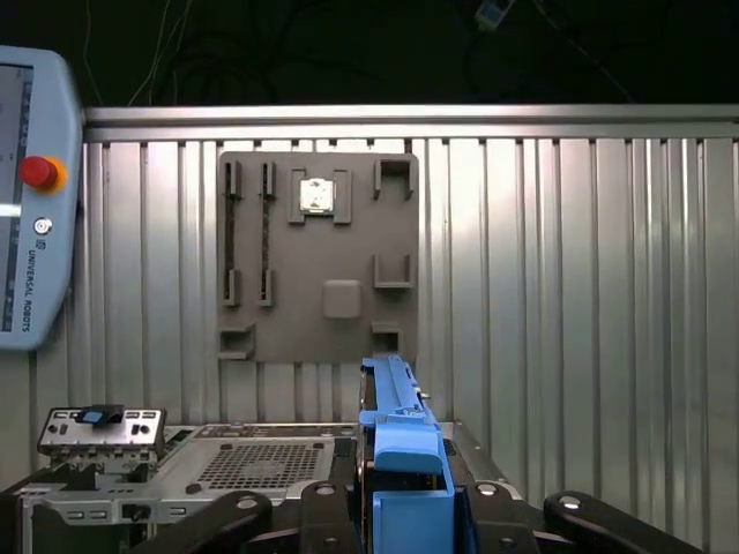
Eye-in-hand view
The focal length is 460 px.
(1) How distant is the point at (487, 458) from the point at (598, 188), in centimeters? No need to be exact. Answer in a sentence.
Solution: Measured point to point, the point at (598, 188) and the point at (487, 458) are 31 cm apart.
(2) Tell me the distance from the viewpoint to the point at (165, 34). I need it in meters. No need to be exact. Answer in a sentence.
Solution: Along the camera's viewing axis, the point at (165, 34) is 1.31 m out.
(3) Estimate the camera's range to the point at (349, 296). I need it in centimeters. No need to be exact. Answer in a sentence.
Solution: The estimated depth of the point at (349, 296) from the camera is 44 cm.
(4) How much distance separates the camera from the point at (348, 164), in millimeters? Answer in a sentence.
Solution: In this image, the depth of the point at (348, 164) is roughly 472 mm.
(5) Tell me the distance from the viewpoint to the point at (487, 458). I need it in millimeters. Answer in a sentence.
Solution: The distance between the lens and the point at (487, 458) is 376 mm.
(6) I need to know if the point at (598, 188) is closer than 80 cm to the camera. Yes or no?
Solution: yes
